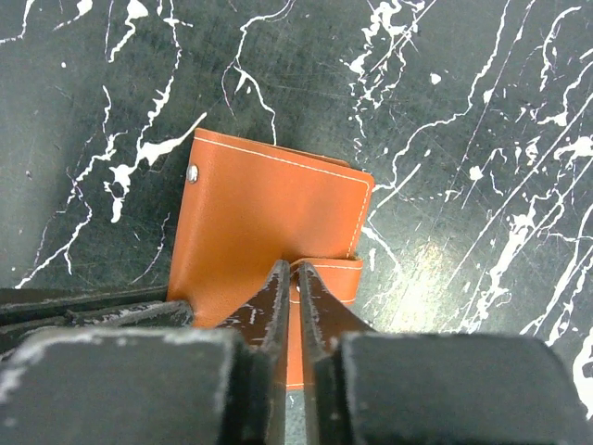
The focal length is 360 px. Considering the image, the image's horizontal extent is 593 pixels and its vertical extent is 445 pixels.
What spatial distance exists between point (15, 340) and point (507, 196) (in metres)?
0.198

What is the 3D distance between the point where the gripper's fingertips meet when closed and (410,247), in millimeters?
63

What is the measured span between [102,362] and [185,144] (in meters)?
0.142

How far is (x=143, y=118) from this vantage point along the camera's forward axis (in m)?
0.158

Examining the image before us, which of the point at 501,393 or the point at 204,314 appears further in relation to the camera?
the point at 204,314

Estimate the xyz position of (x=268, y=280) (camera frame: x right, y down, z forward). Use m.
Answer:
(-0.011, 0.018, 0.122)

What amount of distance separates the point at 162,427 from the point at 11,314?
9.1cm

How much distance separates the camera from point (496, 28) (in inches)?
6.50

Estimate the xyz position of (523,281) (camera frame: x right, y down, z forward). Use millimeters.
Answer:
(115, 28, 185)

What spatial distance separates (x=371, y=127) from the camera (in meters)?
0.167

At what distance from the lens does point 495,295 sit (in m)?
0.185

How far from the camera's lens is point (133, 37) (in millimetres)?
153

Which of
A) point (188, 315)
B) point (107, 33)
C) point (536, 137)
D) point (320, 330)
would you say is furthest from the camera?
point (536, 137)

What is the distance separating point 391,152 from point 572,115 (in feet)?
0.300

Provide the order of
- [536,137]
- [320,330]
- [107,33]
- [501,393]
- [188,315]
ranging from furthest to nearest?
[536,137]
[107,33]
[188,315]
[320,330]
[501,393]

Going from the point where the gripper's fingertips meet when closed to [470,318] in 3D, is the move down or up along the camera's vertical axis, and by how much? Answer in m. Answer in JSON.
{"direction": "down", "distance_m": 0.028}

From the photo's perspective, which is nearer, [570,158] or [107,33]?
[107,33]

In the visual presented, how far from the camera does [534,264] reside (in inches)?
7.25

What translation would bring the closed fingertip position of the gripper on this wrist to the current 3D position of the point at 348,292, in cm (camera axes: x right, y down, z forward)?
(2.3, 1.0, 1.1)

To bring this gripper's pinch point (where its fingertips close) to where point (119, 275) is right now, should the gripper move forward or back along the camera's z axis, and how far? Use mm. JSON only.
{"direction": "forward", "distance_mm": 19}

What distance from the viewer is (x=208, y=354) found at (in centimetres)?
3.3

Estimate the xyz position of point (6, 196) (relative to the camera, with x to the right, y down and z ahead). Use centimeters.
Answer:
(-13.0, -1.3, 15.9)

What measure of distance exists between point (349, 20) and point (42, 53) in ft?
0.434

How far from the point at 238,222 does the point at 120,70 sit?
8.8cm

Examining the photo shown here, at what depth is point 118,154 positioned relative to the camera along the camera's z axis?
16.0 centimetres

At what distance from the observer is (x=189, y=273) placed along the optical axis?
0.436 feet

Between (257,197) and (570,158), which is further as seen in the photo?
(570,158)
